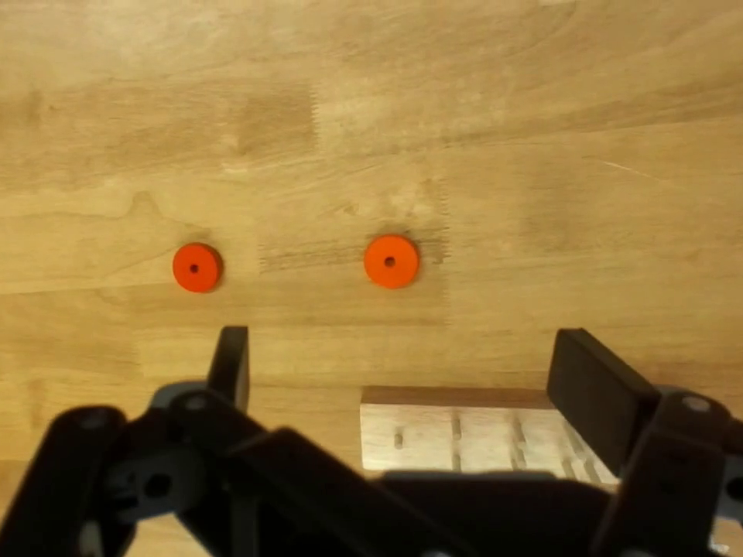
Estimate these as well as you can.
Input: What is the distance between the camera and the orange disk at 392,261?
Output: Approximately 39.2 centimeters.
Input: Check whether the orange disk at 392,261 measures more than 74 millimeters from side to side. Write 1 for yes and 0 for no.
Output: 0
